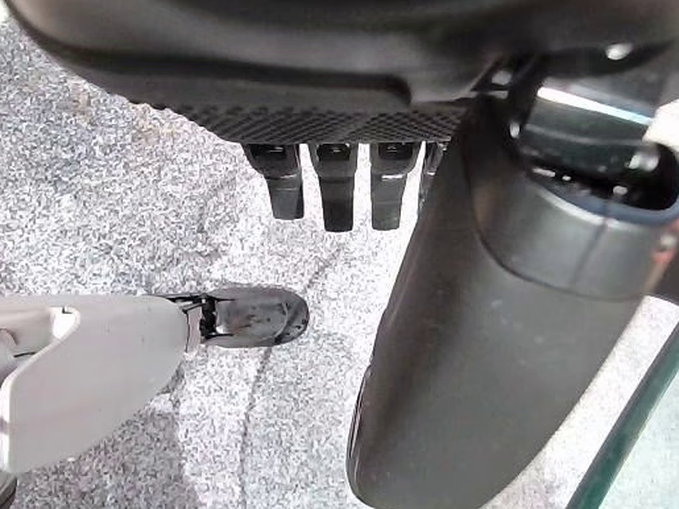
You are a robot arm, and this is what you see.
What's the camera depth reading for the surface at (79, 193)? Round it. Don't use digits. Answer: forty-six centimetres
Relative to the camera, is the surface at (383, 480) nearer than the surface at (628, 319)? Answer yes or no. Answer: no
Can you tell if the surface at (632, 409) is more than 11 centimetres away from the camera? Answer yes or no. Answer: yes
Need the closer of the surface at (5, 327) and the surface at (216, 34) to the camera. Answer: the surface at (216, 34)
